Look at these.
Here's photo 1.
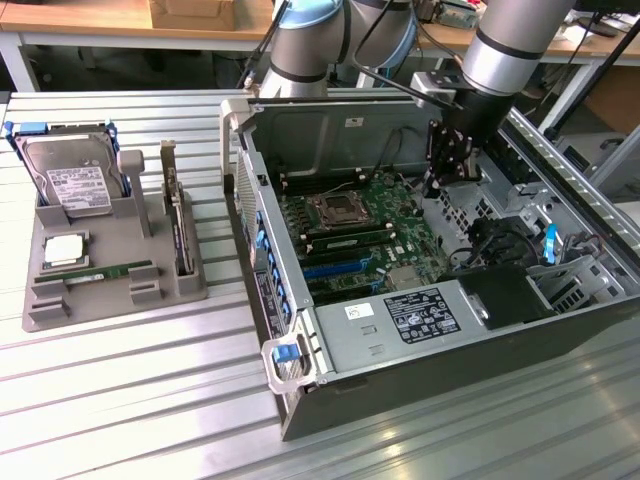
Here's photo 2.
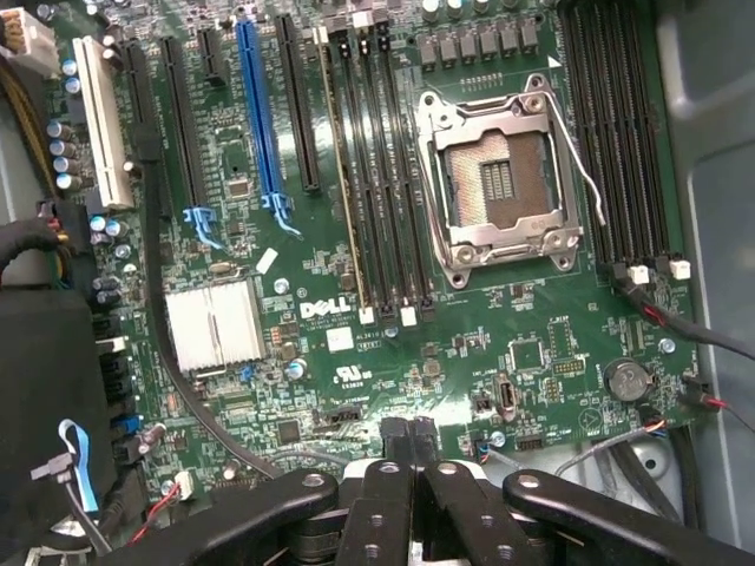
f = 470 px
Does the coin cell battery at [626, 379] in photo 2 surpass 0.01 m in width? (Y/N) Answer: Y
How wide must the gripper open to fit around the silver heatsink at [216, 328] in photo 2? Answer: 0.046 m
